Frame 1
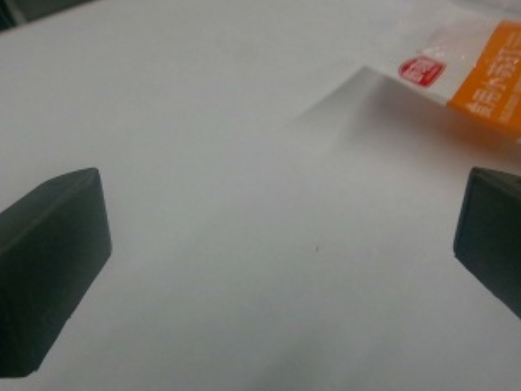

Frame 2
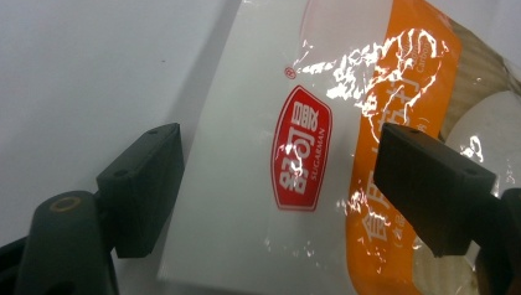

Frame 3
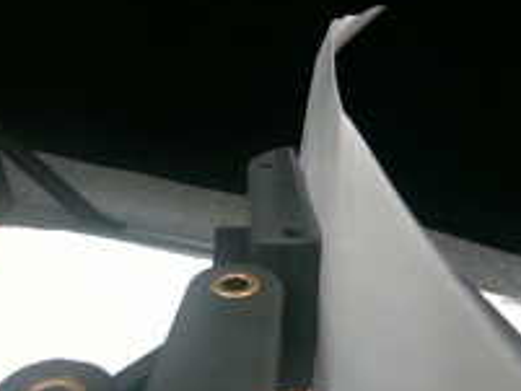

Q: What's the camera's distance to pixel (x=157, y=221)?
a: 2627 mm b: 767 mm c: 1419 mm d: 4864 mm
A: c: 1419 mm
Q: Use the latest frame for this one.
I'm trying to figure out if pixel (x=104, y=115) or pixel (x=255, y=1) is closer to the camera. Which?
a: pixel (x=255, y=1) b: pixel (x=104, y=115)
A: a: pixel (x=255, y=1)
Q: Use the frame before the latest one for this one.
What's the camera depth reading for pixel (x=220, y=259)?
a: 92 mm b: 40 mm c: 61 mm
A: a: 92 mm
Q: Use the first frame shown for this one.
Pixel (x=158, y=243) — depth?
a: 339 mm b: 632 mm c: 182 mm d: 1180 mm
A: c: 182 mm
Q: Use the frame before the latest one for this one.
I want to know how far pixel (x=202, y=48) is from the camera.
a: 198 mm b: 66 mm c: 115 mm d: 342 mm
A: c: 115 mm
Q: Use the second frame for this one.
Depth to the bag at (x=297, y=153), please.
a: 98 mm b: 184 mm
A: a: 98 mm
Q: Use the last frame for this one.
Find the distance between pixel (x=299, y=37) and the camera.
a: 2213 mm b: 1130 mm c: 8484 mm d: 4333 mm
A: b: 1130 mm
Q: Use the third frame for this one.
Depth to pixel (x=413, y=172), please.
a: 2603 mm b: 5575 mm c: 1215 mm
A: c: 1215 mm
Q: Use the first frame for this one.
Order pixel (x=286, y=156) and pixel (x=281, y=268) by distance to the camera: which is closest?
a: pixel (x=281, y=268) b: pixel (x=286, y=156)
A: a: pixel (x=281, y=268)
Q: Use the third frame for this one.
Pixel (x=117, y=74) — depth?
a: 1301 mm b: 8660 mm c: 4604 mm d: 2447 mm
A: a: 1301 mm
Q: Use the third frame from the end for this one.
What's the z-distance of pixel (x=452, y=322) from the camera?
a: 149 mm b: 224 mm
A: a: 149 mm
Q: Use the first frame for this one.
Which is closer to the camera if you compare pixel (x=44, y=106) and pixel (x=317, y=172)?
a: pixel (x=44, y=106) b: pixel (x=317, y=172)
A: b: pixel (x=317, y=172)
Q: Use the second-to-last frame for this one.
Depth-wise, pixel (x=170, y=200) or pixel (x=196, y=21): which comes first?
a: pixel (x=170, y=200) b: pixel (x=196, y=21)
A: a: pixel (x=170, y=200)
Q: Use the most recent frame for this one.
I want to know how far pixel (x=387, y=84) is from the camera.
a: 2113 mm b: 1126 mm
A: b: 1126 mm
